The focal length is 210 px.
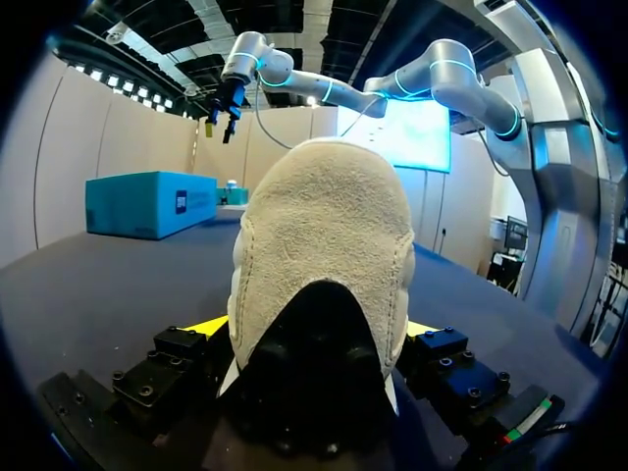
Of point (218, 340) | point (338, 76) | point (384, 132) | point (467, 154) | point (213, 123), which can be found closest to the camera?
point (218, 340)

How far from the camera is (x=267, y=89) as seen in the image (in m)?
0.582

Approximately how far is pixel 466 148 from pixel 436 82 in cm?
239.6

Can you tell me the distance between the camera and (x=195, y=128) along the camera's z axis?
7.544 feet

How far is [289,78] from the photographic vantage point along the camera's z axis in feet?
1.727

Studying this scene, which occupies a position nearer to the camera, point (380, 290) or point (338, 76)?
point (380, 290)

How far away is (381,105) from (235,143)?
84.59 inches

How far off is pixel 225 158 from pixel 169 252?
2.446m

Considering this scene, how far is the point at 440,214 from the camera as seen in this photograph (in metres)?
2.099

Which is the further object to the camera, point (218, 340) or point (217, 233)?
point (217, 233)

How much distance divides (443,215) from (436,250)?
1.419ft

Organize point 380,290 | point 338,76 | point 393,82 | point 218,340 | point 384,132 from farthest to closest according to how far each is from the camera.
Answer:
point 338,76 > point 384,132 > point 393,82 > point 218,340 > point 380,290

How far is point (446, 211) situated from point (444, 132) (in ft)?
3.720

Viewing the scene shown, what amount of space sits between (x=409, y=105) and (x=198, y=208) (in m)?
1.752

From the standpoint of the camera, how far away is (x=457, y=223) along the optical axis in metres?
2.078

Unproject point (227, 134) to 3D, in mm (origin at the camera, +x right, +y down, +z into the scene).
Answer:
(-253, -312, 522)

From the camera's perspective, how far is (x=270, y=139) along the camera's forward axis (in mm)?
2192

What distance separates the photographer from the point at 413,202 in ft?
6.647

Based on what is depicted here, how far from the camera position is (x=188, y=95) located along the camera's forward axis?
375.4cm

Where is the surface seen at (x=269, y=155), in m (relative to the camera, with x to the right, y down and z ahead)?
(-0.500, -0.980, 2.232)

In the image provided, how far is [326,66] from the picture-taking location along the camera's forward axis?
3.424 metres

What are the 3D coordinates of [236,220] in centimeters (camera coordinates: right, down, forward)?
(-25.3, -6.6, 66.2)

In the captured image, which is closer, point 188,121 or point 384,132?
point 384,132
